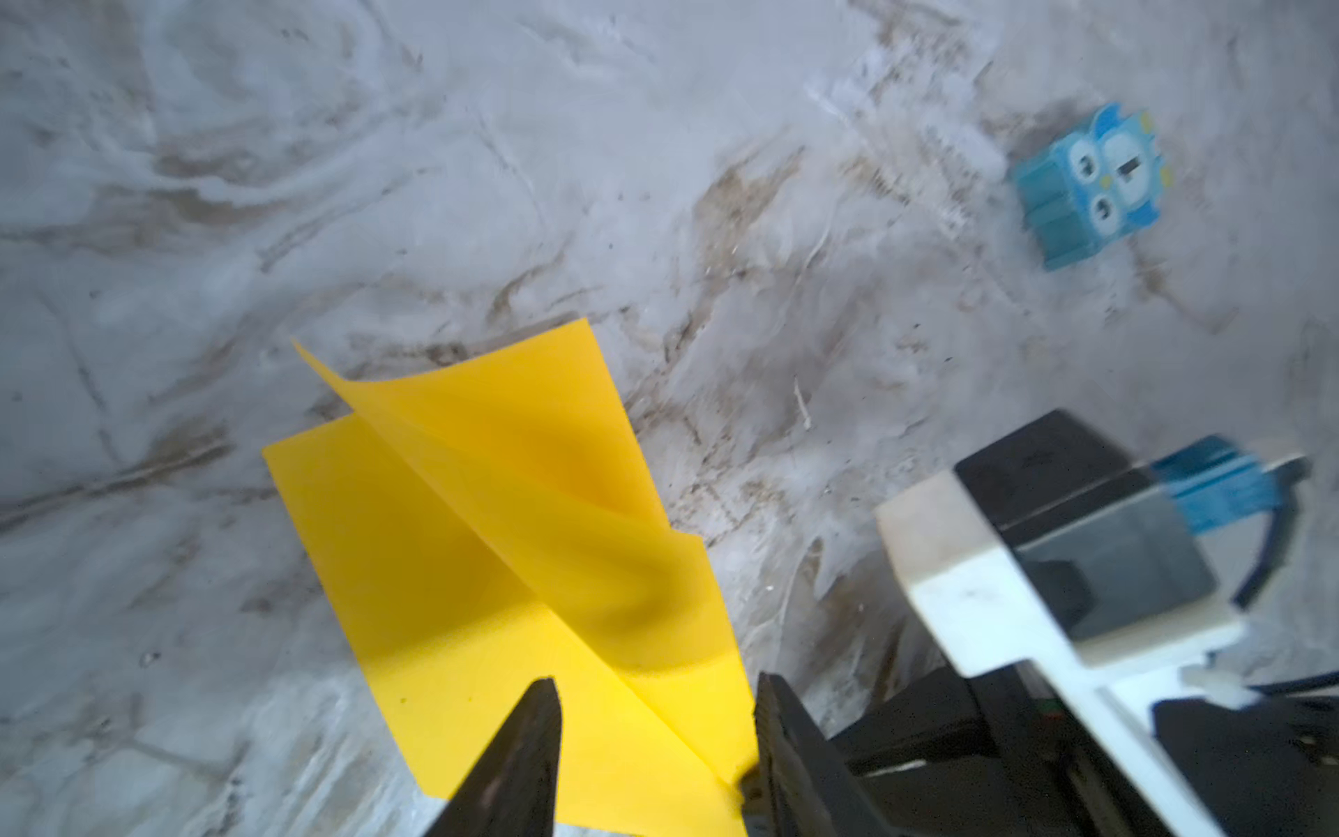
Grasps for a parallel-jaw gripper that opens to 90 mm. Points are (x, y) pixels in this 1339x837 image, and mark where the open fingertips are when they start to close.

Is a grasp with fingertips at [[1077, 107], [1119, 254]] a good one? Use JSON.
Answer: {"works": true}

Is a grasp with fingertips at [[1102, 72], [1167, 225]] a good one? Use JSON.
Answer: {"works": false, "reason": "slips"}

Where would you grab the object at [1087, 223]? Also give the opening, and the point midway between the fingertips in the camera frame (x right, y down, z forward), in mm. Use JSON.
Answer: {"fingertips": [[1053, 107], [1108, 269]], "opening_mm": 75, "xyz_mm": [197, -110, 220]}

